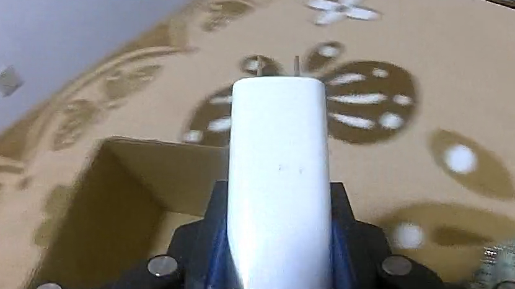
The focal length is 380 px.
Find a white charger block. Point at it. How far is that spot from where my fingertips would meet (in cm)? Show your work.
Where the fingertips would meet: at (279, 201), depth ~ 12.9 cm
White charger block: at (277, 169), depth ~ 10.2 cm
Ahead = object depth - fingertip depth = 10.2 - 12.9 = -2.7 cm
Right of the fingertips ~ -0.1 cm
Down from the fingertips ~ -1.7 cm
Distance = sqrt(ahead**2 + right**2 + down**2) = sqrt((-2.7)**2 + (-0.1)**2 + (-1.7)**2) = 3.2 cm
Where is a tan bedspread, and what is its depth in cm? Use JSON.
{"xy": [476, 121], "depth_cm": 32.2}
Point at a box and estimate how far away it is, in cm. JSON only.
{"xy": [139, 191], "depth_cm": 29.8}
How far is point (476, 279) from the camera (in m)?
0.227
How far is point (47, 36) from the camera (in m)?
1.148
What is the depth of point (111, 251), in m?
0.260
